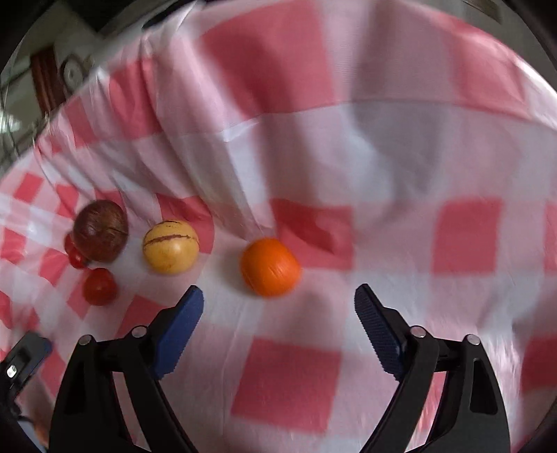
the checked tablecloth at [383, 157] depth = 0.095 metres
pixel [329, 64] z-depth = 0.070 metres
estimated depth of the orange fruit at [271, 267] = 0.124 metres
measured depth of pixel [242, 243] = 0.174 metres
pixel [140, 348] depth (from camera) = 0.060 metres
closer to camera (pixel [189, 77] vs pixel [106, 190]) = pixel [189, 77]
closer to camera (pixel [246, 304] vs pixel [204, 222]) = pixel [246, 304]
